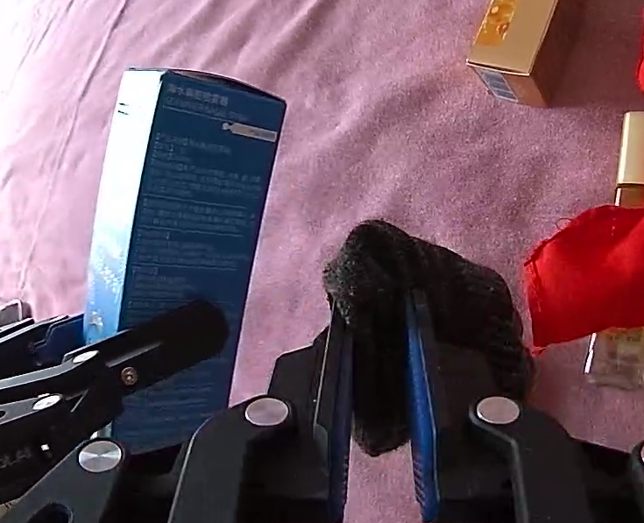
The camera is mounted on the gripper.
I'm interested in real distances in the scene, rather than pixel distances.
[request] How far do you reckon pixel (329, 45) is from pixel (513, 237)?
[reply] I get 18.7cm.
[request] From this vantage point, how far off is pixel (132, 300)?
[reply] Somewhere near 15.8cm.
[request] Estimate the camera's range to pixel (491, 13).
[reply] Somewhere near 23.8cm.
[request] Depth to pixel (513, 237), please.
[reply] About 25.2cm from the camera.
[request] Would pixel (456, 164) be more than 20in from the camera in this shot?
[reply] no
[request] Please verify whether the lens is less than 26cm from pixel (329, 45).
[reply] no
